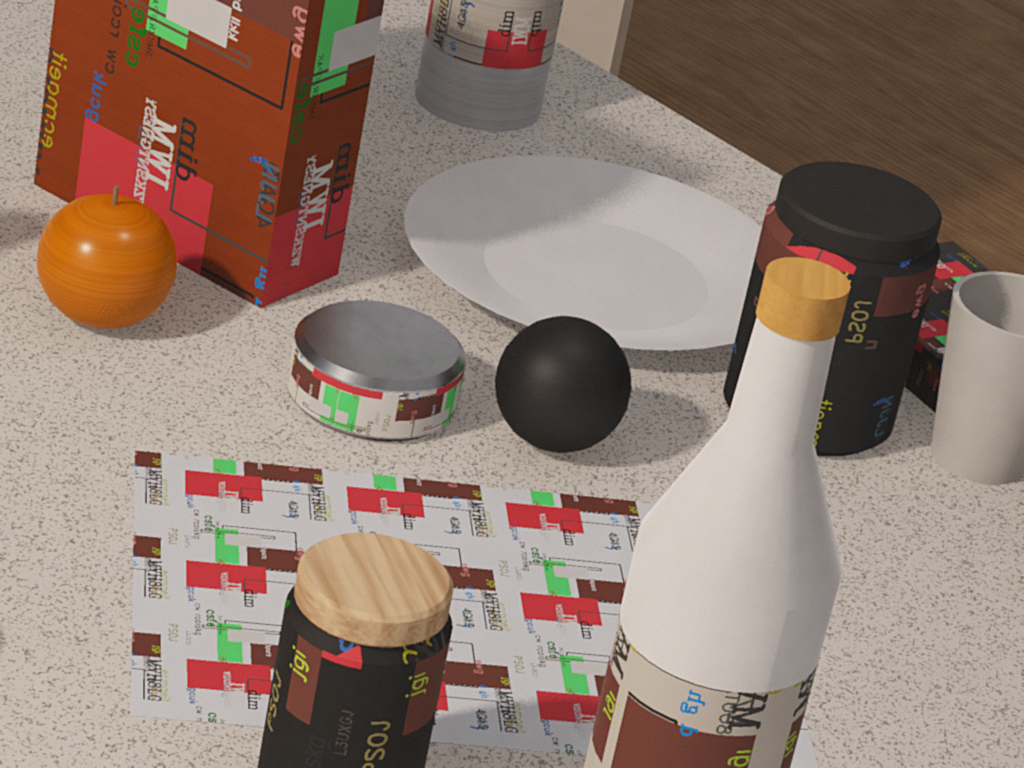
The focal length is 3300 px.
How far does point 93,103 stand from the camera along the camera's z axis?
1719mm

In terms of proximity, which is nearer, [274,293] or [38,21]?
[274,293]

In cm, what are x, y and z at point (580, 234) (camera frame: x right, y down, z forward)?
(3.8, -8.2, 181.9)

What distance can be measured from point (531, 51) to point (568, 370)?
377mm

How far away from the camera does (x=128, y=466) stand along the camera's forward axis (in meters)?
1.539

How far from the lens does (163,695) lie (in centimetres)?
138.8

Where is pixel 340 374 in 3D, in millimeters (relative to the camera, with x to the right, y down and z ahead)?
(-82, -5, 1582)

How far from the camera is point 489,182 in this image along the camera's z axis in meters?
1.831

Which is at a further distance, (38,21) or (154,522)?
(38,21)

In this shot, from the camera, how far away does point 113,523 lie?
1495mm

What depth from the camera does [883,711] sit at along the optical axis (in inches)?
57.98

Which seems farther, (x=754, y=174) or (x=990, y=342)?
(x=754, y=174)

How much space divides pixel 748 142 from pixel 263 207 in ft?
6.851

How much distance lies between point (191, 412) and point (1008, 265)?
208.5 cm

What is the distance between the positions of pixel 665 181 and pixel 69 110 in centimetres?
34.5

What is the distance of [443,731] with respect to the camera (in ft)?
4.596

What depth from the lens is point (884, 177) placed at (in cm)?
165.8
